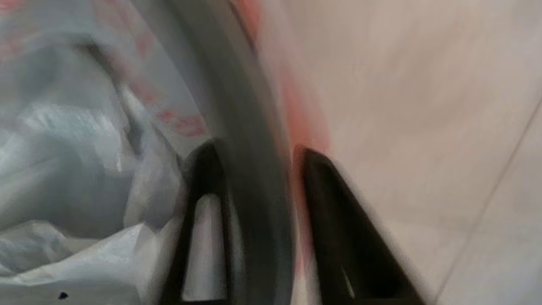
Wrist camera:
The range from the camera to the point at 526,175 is 42.3 cm.
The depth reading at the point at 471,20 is 36.1 cm.
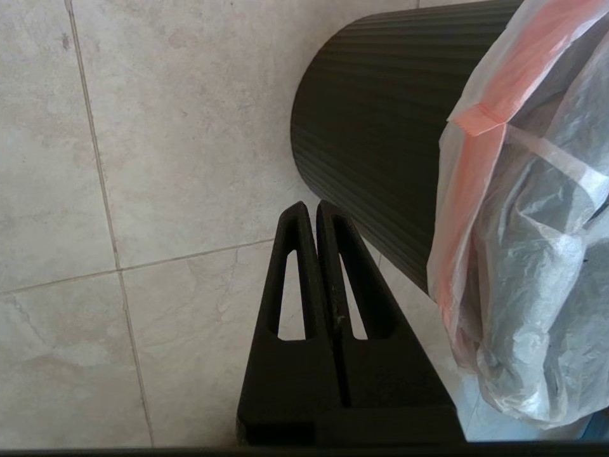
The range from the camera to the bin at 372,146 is 27.4 cm.
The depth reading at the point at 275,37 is 35.1 cm.
